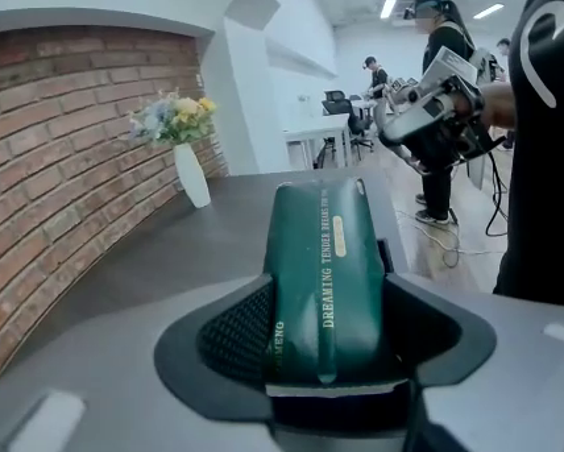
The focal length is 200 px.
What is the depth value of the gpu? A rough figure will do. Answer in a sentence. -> The camera can't see the gpu from here.
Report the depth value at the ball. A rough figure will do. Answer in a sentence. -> I can't tell, because I don't see any ball.
I'd like to know which is nearer the camera: the packet or the spot at (390,216). Tell me briefly. -> The packet, by the look of it.
